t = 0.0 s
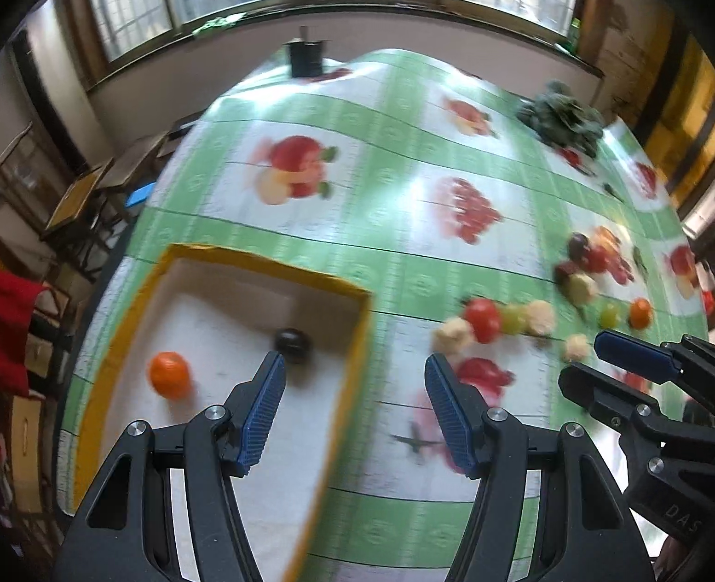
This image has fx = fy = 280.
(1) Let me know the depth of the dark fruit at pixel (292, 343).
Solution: 183 mm.
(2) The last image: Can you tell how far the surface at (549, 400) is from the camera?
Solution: 180 mm.
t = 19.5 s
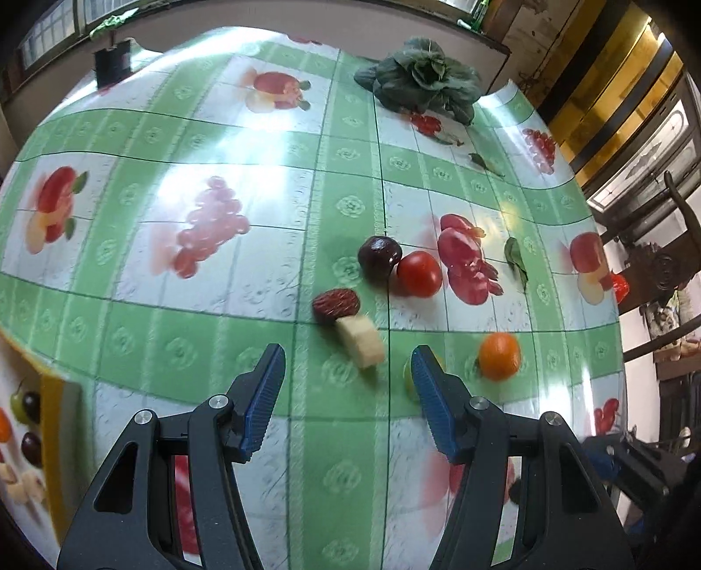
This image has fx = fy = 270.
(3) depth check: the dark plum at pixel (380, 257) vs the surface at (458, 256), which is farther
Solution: The surface at (458, 256).
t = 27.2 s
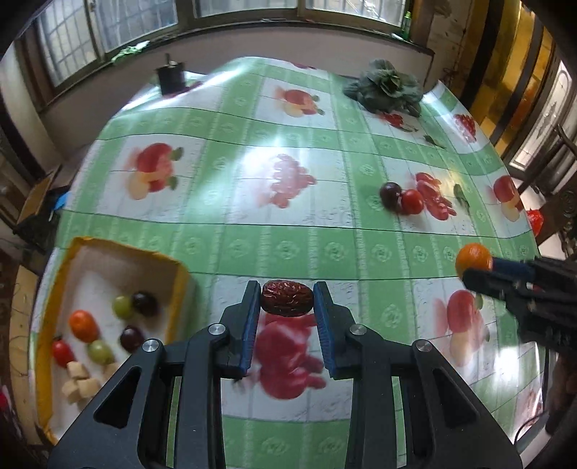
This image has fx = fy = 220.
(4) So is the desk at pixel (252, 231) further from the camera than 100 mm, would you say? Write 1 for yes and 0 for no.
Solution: 1
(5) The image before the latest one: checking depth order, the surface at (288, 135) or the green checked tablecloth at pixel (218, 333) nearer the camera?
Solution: The green checked tablecloth at pixel (218, 333).
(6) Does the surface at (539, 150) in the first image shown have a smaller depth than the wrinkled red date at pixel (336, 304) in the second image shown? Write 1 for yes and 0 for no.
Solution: 0
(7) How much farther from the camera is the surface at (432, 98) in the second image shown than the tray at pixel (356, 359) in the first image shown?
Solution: 109 mm.
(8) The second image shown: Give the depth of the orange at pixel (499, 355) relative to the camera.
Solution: 156 mm.
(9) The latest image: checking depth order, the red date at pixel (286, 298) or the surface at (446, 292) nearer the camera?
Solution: The red date at pixel (286, 298).
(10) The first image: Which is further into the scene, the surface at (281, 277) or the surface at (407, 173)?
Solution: The surface at (407, 173).
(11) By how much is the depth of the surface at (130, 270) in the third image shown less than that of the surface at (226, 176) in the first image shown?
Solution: 55 mm.
